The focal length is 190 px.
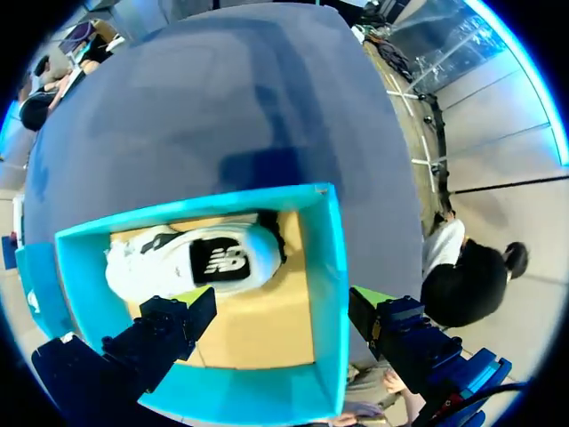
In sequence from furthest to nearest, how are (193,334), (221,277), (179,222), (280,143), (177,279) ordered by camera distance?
(280,143)
(179,222)
(221,277)
(177,279)
(193,334)

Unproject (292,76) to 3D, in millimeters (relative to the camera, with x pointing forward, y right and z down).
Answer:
(277, 17, -260)

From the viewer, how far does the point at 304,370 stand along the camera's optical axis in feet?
0.82

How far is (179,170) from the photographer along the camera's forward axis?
0.26 m

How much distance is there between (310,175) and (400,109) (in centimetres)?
147.0

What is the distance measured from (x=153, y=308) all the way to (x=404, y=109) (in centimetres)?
174.9

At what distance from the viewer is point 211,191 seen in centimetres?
26.5

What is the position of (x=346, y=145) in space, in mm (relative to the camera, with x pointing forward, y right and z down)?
(282, 104, -119)

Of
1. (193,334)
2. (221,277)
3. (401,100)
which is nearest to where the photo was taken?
(193,334)

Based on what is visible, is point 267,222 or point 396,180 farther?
point 396,180

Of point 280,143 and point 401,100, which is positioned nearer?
point 280,143

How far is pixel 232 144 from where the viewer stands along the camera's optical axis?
0.879 feet

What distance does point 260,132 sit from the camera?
10.68 inches

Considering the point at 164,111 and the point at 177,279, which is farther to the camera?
the point at 164,111

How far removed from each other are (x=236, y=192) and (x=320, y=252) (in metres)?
0.10

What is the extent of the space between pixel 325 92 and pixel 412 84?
61.21 inches

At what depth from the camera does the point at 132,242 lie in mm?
200

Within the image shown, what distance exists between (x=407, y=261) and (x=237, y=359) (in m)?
0.36

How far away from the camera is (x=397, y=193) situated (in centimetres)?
28.8

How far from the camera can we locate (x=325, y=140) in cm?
27.9

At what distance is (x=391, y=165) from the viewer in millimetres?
288

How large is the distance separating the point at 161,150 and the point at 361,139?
34.5 centimetres

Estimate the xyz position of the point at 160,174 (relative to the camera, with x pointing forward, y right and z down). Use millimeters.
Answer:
(259, -203, -71)
